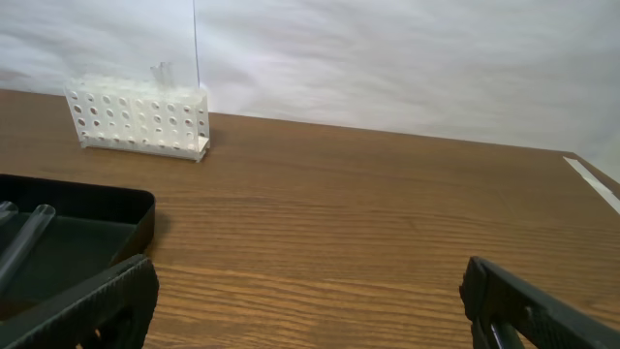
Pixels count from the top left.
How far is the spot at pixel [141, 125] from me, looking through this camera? 17.4 in
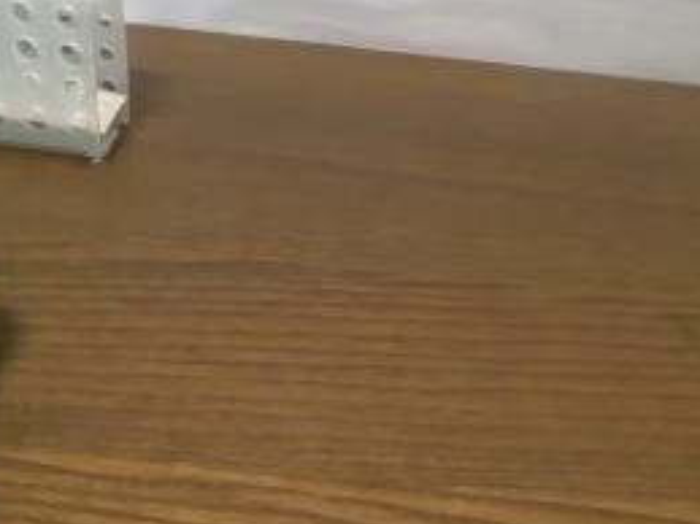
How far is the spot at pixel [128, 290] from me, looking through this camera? 15.4 in
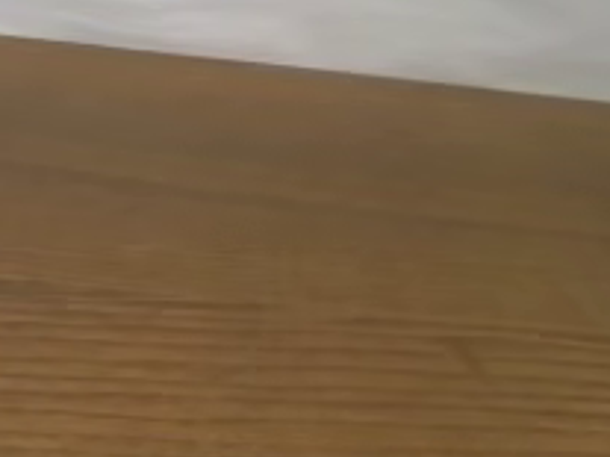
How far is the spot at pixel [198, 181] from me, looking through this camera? 19.6 in
